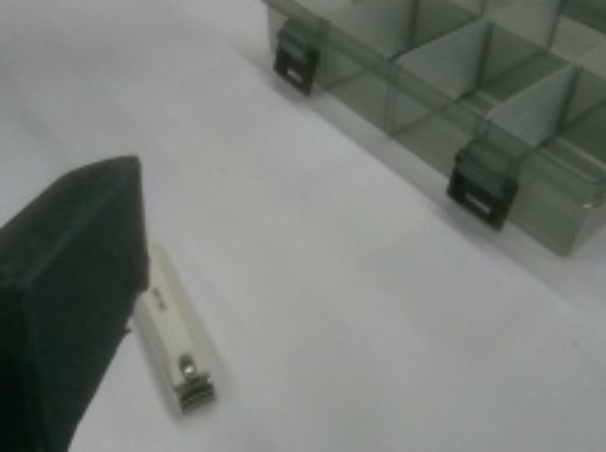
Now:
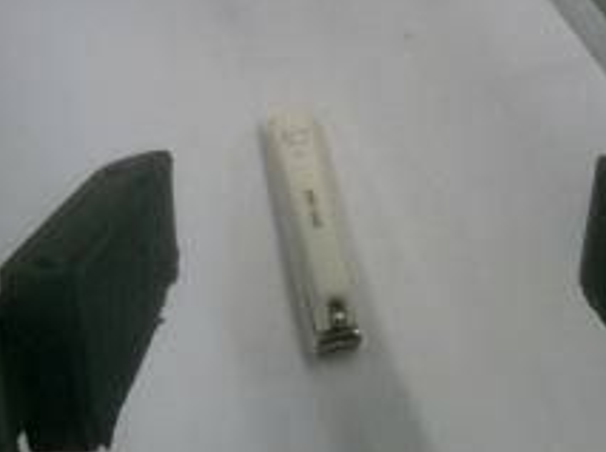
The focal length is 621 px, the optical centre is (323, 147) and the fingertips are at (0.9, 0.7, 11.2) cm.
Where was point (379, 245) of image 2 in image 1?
[222, 320]
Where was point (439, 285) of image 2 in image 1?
[275, 337]
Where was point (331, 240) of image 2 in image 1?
[176, 317]
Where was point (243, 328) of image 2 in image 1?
[117, 410]
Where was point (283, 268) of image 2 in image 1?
[146, 356]
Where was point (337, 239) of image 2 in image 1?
[181, 316]
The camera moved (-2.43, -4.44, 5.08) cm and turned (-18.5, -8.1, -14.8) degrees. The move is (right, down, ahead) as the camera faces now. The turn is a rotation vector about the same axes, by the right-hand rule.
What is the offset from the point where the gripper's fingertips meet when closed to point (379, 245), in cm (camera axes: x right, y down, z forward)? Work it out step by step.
Match in image 1: (222, 320)
Lens distortion: small
With the camera's turn undone = (222, 320) rotated by (18.5, 8.1, 14.8) degrees = (299, 97)
Shift in y = 97 - 245 = -148 px
Pixels from centre = 97 - 147 = -50 px
Depth = (focal length * move down - pixels from centre * move ahead) / shift = (621 * (-4.44) - (-50) * 5.08) / (-148) = (-2757.24 - (-254)) / (-148) = -2503.24 / (-148) = 16.9 cm
Right of the camera = (x - centre x) * depth / focal length = (379 - 323) * 16.9 / 621 = 1.5 cm
Down from the camera = (y - centre y) * depth / focal length = (245 - 147) * 16.9 / 621 = 2.7 cm
From the fingertips = (right, down, depth) - fingertips = (1.5, 2.7, 16.9) - (0.9, 0.7, 11.2) = (0.6, 2.0, 5.7) cm
Between the fingers? no
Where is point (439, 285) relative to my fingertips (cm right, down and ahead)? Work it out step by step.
Match in image 1: (275, 337)
Lens distortion: small
With the camera's turn undone = (275, 337) rotated by (18.5, 8.1, 14.8) degrees = (343, 126)
Shift in y = 126 - 285 = -159 px
Pixels from centre = 126 - 147 = -21 px
Depth = (focal length * move down - pixels from centre * move ahead) / shift = (621 * (-4.44) - (-21) * 5.08) / (-159) = (-2757.24 - (-106.68)) / (-159) = -2650.56 / (-159) = 16.7 cm
Right of the camera = (x - centre x) * depth / focal length = (439 - 323) * 16.7 / 621 = 3.1 cm
Down from the camera = (y - centre y) * depth / focal length = (285 - 147) * 16.7 / 621 = 3.7 cm
From the fingertips = (right, down, depth) - fingertips = (3.1, 3.7, 16.7) - (0.9, 0.7, 11.2) = (2.2, 3.0, 5.5) cm
Between the fingers? no
